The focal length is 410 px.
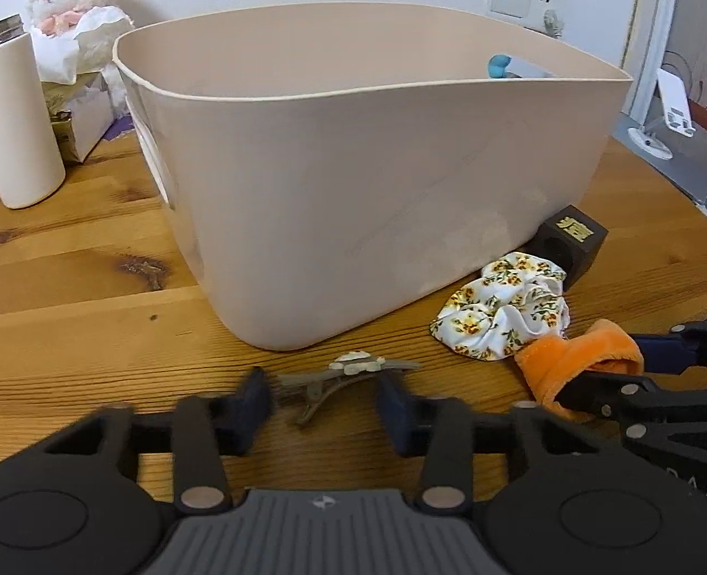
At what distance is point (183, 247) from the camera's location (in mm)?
186

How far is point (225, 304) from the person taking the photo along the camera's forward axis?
6.14 inches

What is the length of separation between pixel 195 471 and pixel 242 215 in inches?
2.87

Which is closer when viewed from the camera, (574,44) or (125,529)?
(125,529)

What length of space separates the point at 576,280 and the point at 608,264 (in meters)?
0.045

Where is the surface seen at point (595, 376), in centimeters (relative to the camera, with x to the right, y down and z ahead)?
(9.9, 3.6, 14.3)

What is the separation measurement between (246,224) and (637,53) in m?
0.959

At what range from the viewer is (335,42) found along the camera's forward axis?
0.281 m

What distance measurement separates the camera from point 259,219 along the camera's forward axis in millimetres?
115

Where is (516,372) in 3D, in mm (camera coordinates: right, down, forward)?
(78, 40, 183)

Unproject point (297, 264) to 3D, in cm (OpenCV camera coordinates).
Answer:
(-1.8, -0.7, 13.2)

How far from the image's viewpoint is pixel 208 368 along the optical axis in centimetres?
17.2

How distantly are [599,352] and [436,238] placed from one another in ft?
0.278

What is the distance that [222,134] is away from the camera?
9.4cm

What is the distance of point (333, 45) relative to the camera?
282mm

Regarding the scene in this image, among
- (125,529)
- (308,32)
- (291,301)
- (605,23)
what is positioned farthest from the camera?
(605,23)

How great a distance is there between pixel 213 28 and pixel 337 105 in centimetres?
20.1

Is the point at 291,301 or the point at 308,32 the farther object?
the point at 308,32

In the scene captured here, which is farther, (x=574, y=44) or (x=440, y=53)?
(x=574, y=44)

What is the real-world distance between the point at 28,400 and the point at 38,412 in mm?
11

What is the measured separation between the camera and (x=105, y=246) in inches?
8.85

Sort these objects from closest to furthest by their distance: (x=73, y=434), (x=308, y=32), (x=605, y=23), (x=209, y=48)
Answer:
(x=73, y=434)
(x=209, y=48)
(x=308, y=32)
(x=605, y=23)

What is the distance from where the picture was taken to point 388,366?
6.89 inches
